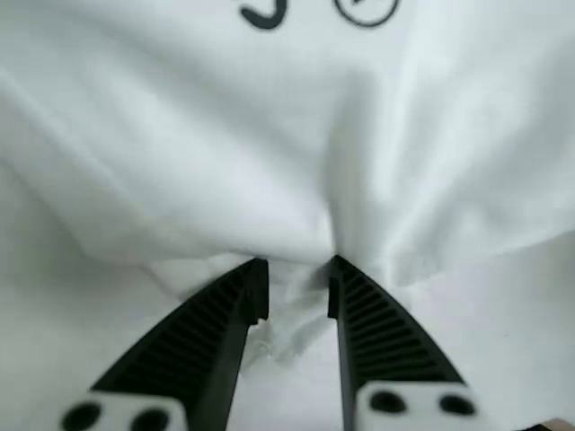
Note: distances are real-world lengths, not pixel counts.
What's the distance between the spot at x=414, y=276 and the spot at x=452, y=291? Tell me briefly.
About 0.026 m.
If I'm looking through this camera, how far away is the spot at x=331, y=121? Tell me briefly.
0.147 m, roughly.
Depth of the spot at x=493, y=234 from the viewer? Tell me briefly.
I'd say 0.158 m.
